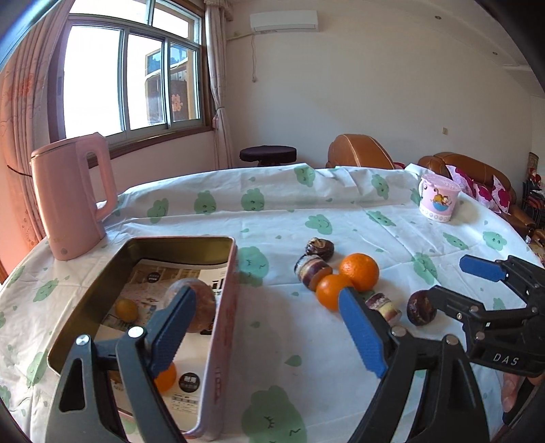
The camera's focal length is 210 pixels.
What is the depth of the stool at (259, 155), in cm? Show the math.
Physical size ≈ 57.5 cm
Edges: (239, 156), (296, 154)
Size in the image = √((296 - 239)² + (156 - 154)²) = 57 px
Depth = focal length × physical size / size in the image = 210 × 57.5 / 57 = 211.8 cm
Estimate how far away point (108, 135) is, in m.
0.919
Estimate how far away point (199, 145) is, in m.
1.918
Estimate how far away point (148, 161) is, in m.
1.281
